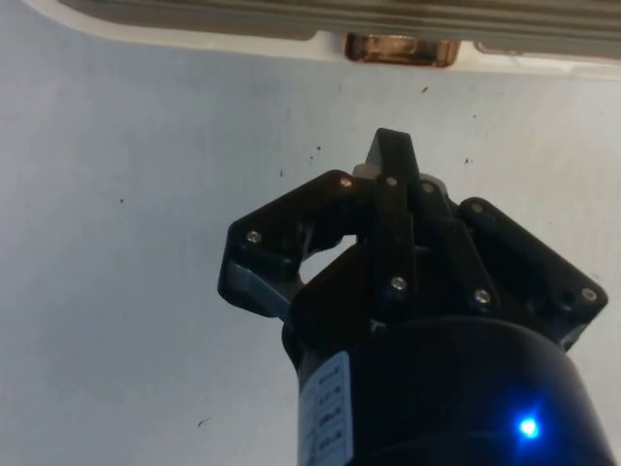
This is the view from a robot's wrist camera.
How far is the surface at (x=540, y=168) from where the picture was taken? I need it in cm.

The camera is separated from the surface at (x=540, y=168) by 40.9cm.

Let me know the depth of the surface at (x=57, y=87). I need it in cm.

From the lens, the surface at (x=57, y=87) is about 38.3cm away.

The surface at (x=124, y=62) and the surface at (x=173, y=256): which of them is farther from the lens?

Comparing the surface at (x=173, y=256) and the surface at (x=124, y=62), the more distant object is the surface at (x=173, y=256).

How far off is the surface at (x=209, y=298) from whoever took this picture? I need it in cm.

From the viewpoint of this photo, the surface at (x=209, y=298) is 46.3cm away.

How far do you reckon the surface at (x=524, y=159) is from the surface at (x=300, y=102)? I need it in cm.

The segment joining the surface at (x=524, y=159) and the surface at (x=300, y=102) has a length of 15.8cm.

